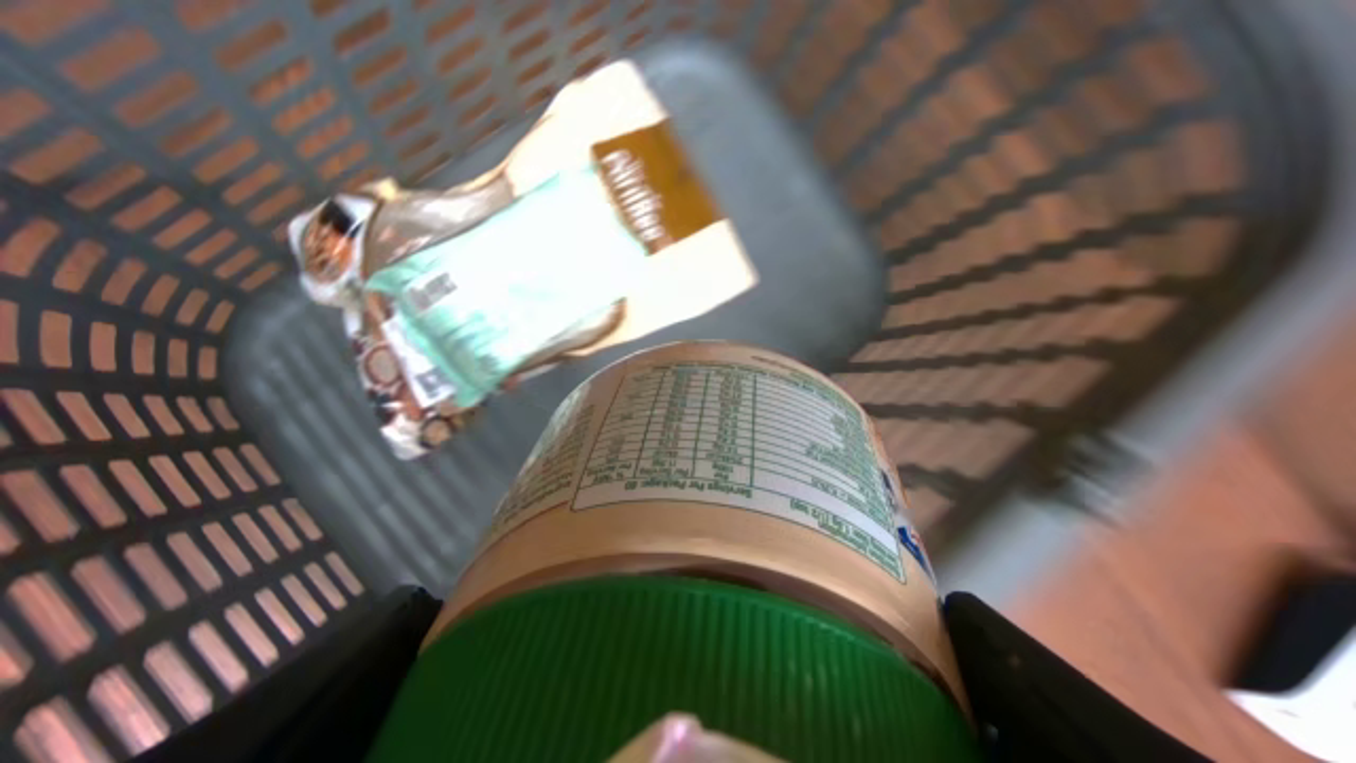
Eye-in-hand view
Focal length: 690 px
**From this photo, how wide is the teal pack at (515, 282)? Tell me briefly.**
Around 6.9 centimeters across.

**longest dimension the teal pack at (515, 282)
Tell me briefly.**
around 12.4 centimeters

**How far back from the lens is the teal pack at (515, 282)? Answer in a sentence.**
I'd estimate 35.1 centimeters.

